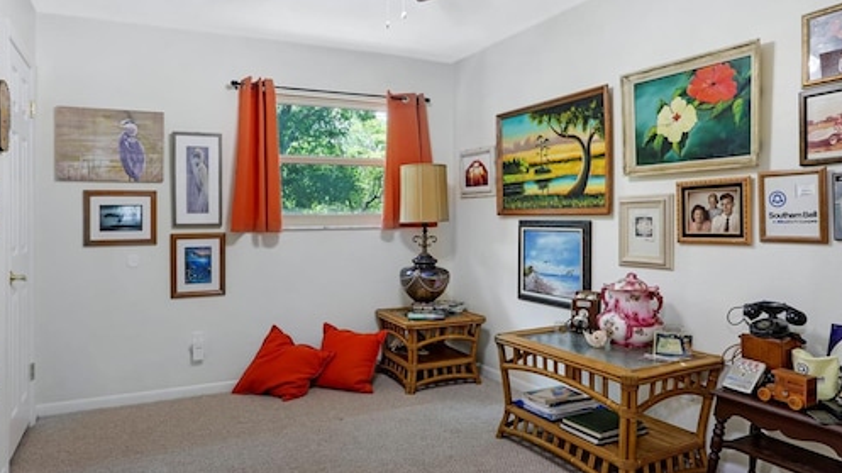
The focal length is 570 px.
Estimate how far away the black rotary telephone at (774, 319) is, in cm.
227.1
